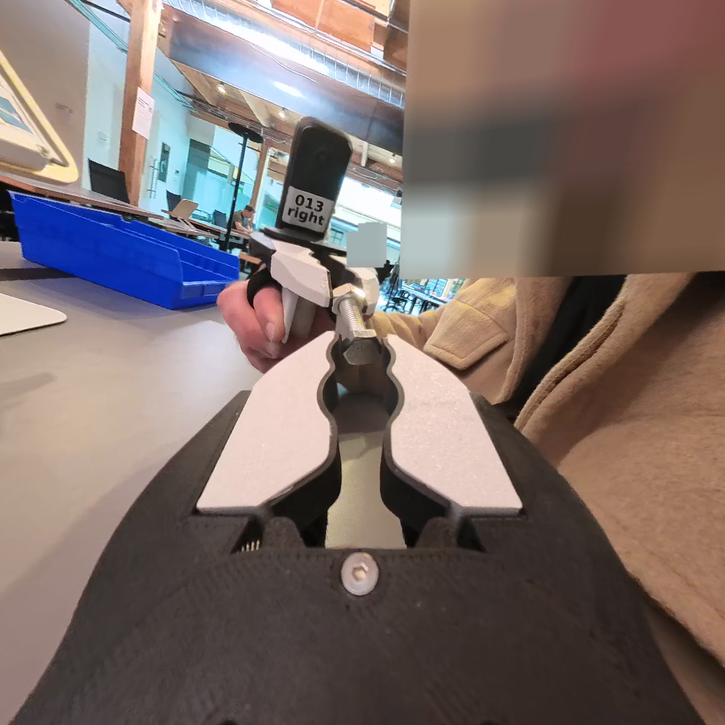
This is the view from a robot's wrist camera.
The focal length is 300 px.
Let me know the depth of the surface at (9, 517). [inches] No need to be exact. around 6 in
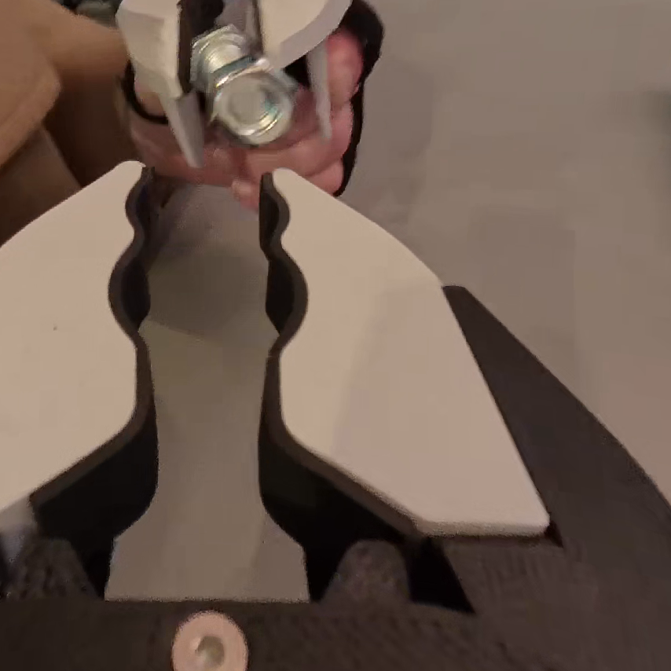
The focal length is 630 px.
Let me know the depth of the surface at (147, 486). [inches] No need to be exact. around 3 in
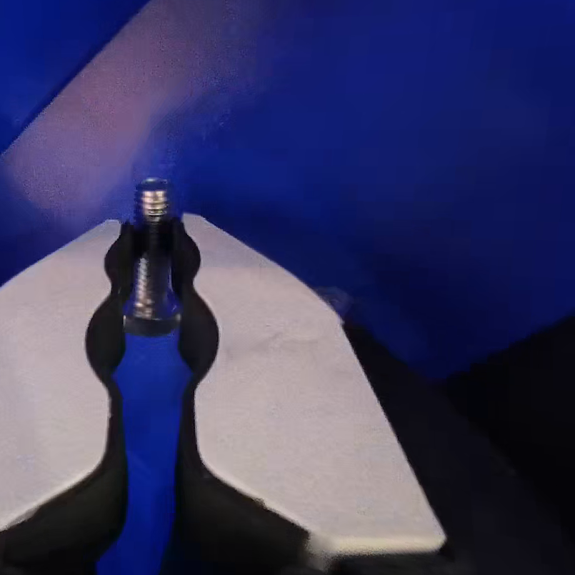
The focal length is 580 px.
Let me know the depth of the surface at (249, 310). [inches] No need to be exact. around 4 in
